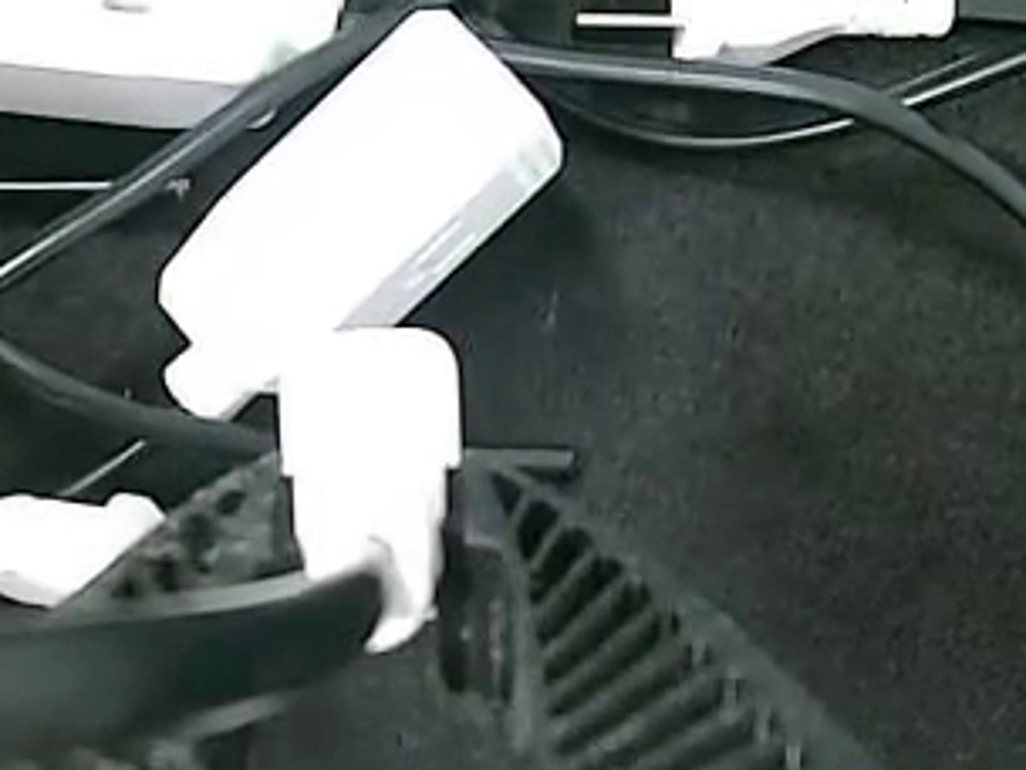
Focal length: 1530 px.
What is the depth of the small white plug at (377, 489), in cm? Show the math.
Real size ≈ 1.3 cm
Edge pixels: (290, 495), (445, 485)
Size in the image = √((445 - 290)² + (495 - 485)²) = 155 px
Distance = focal length × real size / size in the image = 1530 × 1.3 / 155 = 12.8 cm
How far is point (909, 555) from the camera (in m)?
0.19
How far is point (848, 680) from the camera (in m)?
0.19
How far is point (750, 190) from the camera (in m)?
0.21
